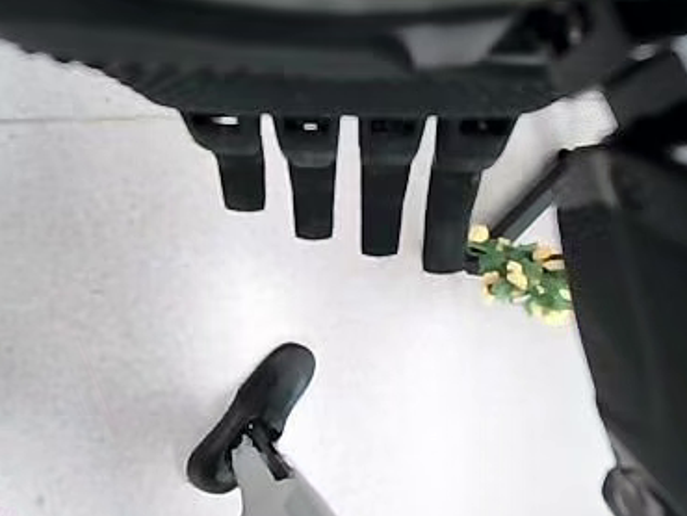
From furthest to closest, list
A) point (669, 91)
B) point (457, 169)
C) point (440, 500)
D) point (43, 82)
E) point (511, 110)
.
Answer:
point (440, 500) → point (43, 82) → point (457, 169) → point (511, 110) → point (669, 91)

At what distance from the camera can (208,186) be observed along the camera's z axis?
0.590 m

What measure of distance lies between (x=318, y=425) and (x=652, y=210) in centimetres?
63.5

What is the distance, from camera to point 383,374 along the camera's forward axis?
705mm

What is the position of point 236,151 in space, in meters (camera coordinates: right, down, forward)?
(-0.027, -0.027, 0.144)

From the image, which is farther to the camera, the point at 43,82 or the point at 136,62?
the point at 43,82

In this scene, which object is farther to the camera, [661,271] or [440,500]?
[440,500]

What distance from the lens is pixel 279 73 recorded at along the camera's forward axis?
73 millimetres

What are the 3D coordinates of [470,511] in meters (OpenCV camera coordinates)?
(0.185, 0.369, 0.801)

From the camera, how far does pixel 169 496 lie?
0.582m

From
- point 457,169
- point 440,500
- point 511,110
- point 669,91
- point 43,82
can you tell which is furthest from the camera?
point 440,500

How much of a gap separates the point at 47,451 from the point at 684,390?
0.585 metres

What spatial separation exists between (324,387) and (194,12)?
24.78 inches

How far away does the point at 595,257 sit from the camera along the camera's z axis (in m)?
0.071

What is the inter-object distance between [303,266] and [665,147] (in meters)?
0.591

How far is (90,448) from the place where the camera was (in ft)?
1.779

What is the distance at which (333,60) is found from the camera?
2.49 inches

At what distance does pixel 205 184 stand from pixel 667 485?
1.828 ft

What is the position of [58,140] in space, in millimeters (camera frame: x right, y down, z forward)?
(-262, -108, 521)

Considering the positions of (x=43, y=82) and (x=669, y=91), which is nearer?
(x=669, y=91)

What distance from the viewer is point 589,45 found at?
0.058 metres

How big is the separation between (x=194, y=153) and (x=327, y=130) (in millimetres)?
478

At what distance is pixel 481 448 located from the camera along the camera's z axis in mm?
812
